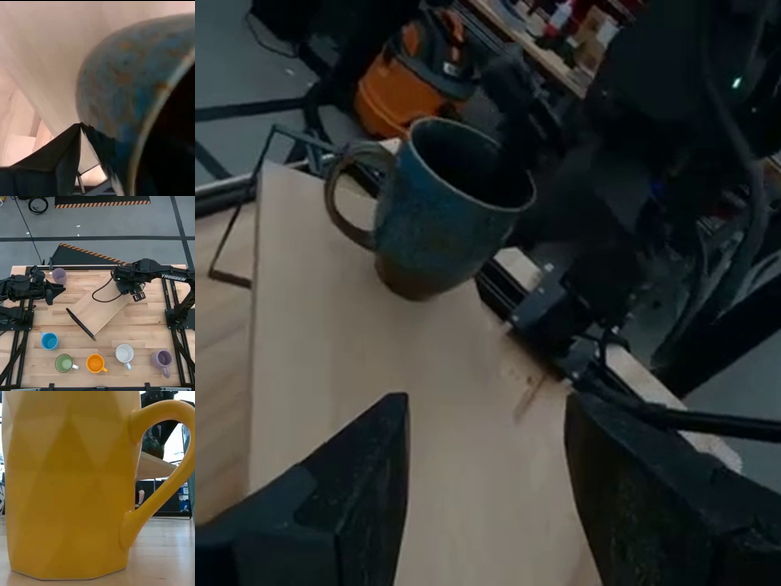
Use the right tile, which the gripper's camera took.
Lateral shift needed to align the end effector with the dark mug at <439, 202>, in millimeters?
Left 13 mm.
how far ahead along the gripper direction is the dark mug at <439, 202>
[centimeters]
27.2 cm.
